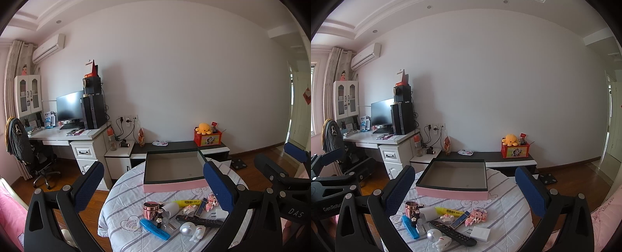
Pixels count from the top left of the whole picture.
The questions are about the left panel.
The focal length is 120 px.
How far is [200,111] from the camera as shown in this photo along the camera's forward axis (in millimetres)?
1481

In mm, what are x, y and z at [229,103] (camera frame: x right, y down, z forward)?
(1089, -347, 1435)

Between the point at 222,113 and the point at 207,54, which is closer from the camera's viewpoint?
the point at 207,54

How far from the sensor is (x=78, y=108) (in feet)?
4.354

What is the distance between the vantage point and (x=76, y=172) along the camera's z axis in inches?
60.14

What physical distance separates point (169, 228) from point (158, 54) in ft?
5.236

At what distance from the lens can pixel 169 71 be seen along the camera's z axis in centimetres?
135.5

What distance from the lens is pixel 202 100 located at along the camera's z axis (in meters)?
1.440

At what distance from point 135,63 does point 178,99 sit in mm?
703

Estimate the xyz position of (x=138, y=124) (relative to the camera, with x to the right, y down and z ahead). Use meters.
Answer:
(-0.191, -0.041, 1.539)

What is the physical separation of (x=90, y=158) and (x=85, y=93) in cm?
70.5

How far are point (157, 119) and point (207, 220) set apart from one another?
52.47 inches

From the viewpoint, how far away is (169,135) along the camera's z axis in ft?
5.172

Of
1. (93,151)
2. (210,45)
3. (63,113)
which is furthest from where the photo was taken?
(63,113)

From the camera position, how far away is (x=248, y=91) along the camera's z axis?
1368mm

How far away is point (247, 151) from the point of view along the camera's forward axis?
1653mm

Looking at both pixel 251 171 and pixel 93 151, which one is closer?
pixel 93 151
